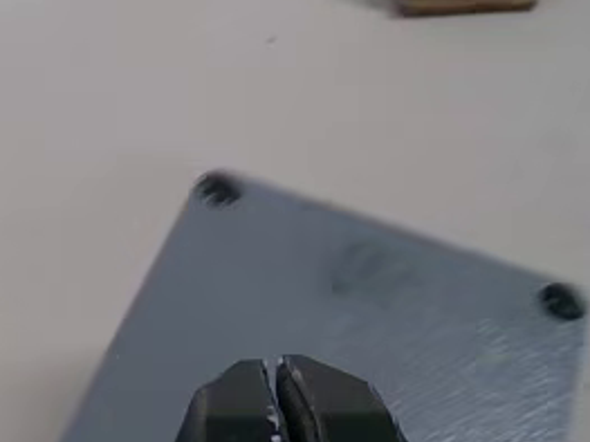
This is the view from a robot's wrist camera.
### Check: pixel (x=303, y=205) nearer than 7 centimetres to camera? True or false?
false

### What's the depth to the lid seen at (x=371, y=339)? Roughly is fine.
~14 centimetres

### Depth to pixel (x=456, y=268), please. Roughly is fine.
~15 centimetres

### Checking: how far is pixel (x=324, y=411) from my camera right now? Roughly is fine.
~7 centimetres

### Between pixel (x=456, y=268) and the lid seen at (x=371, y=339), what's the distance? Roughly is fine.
~2 centimetres

